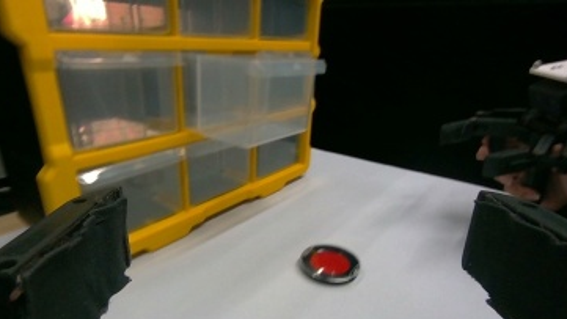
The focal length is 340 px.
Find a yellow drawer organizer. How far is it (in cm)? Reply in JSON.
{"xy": [170, 82], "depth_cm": 33.9}
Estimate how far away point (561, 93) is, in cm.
34.3
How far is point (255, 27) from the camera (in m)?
0.414
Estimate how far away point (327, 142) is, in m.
0.852
